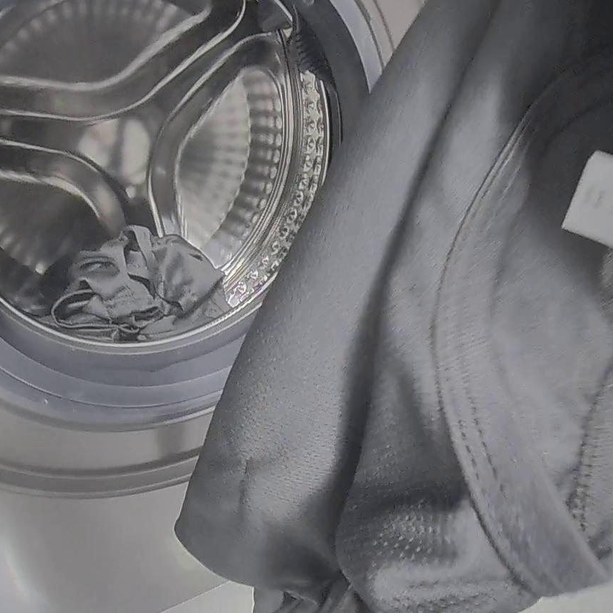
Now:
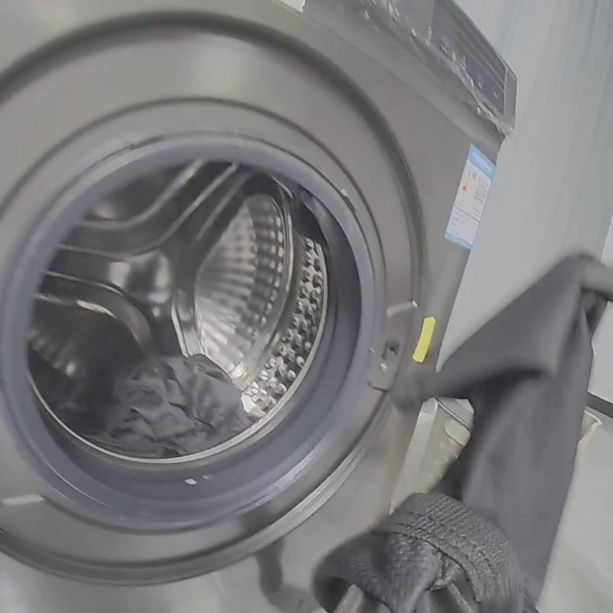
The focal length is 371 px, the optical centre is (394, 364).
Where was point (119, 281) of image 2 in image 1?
[90, 154]
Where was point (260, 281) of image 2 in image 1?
[256, 159]
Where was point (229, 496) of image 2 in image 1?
[190, 385]
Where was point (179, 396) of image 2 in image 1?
[142, 268]
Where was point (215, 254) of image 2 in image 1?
[203, 127]
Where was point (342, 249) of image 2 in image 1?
[349, 72]
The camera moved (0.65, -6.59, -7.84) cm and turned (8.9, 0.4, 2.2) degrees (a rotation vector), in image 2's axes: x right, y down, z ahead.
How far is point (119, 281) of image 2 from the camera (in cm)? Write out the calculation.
Same point in image 1: (90, 154)
Lens distortion: too large to triangulate
Depth by eye ≈ 41.9 cm
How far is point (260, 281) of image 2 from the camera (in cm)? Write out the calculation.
Same point in image 1: (256, 159)
Lens distortion: too large to triangulate
Depth by eye ≈ 56.8 cm
